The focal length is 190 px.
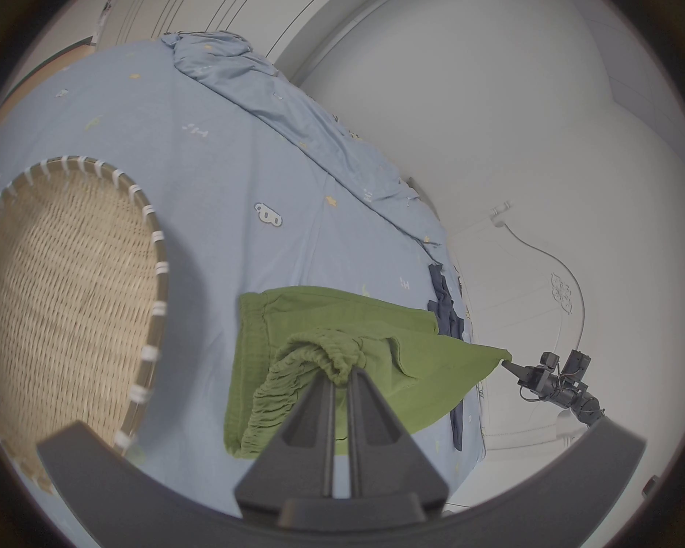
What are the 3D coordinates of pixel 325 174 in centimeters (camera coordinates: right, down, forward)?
(-4.5, -26.8, 47.2)

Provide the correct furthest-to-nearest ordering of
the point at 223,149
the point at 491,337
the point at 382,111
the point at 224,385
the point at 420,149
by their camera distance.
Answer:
the point at 420,149 > the point at 382,111 > the point at 491,337 > the point at 223,149 > the point at 224,385

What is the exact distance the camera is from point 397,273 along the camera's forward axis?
0.529 meters

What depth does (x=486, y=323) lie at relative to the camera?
2.875ft

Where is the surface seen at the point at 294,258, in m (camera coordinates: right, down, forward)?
(-0.076, -0.025, 0.293)

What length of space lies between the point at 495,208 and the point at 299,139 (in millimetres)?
1383

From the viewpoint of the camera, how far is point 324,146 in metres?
0.481

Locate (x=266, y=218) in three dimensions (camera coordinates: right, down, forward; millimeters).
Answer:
(-122, -89, 282)

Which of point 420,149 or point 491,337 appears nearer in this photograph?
point 491,337

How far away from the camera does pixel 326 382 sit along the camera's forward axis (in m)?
0.080

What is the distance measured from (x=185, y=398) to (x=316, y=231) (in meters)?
0.322

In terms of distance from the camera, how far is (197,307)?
17.0 centimetres

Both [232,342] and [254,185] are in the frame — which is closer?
[232,342]

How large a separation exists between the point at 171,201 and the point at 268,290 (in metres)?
0.178

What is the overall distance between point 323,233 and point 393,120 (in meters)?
1.371

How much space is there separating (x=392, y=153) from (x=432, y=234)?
960 mm

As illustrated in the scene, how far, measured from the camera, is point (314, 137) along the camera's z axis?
46.0cm

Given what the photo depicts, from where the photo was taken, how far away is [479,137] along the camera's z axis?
1.092m

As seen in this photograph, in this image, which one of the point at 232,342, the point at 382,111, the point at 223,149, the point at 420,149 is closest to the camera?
the point at 232,342

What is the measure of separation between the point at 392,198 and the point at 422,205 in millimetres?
309

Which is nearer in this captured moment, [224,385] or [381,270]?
[224,385]

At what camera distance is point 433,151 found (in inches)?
50.05

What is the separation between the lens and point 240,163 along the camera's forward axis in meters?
0.284
